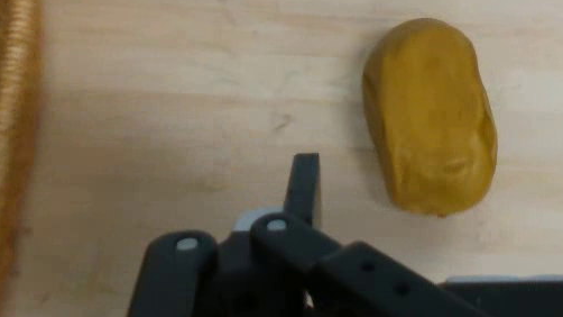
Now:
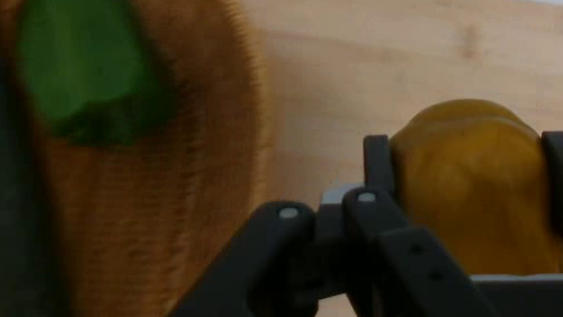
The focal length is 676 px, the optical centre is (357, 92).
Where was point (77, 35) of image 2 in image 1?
out of view
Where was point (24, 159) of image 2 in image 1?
out of view
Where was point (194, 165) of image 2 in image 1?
out of view
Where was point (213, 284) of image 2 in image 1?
on the gripper
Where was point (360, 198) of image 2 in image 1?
on the gripper
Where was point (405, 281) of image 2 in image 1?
on the gripper
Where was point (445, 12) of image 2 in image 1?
out of view
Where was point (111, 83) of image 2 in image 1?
out of view
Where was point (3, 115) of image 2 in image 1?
out of view
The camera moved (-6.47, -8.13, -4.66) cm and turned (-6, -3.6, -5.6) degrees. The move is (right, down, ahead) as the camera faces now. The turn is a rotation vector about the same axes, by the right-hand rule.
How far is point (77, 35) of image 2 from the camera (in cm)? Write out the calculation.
Match in image 1: out of view, so can't triangulate
Depth by eye ≈ 34.3 cm
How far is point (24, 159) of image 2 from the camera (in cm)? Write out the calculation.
Match in image 1: out of view, so can't triangulate
Depth by eye ≈ 34.1 cm
